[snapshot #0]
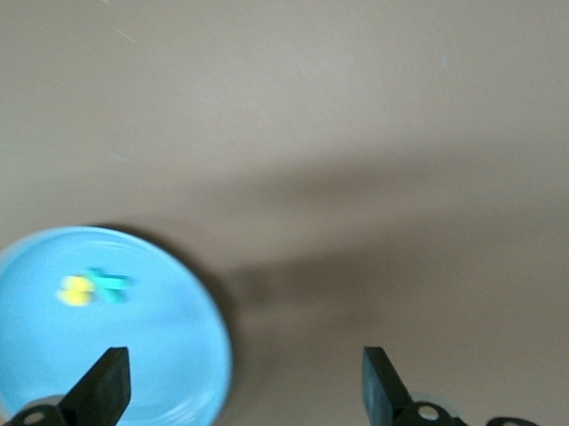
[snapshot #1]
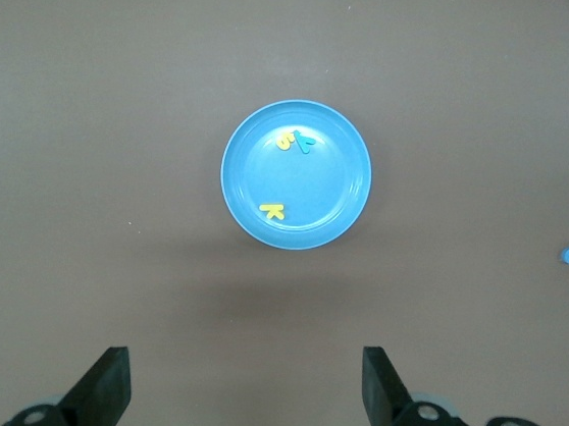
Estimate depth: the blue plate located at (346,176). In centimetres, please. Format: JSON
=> {"value_cm": 53.8}
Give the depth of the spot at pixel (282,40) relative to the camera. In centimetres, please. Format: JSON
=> {"value_cm": 51.5}
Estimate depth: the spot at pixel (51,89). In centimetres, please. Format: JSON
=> {"value_cm": 51.8}
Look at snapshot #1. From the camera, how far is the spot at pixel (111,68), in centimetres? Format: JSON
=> {"value_cm": 51.5}
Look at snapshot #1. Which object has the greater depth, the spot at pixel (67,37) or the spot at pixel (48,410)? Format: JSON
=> {"value": "spot at pixel (67,37)"}
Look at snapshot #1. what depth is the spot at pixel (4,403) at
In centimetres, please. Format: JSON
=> {"value_cm": 58.7}
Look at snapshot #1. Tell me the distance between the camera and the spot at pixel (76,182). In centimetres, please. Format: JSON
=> {"value_cm": 53.8}
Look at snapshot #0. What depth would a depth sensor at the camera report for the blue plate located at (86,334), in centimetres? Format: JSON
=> {"value_cm": 30.8}
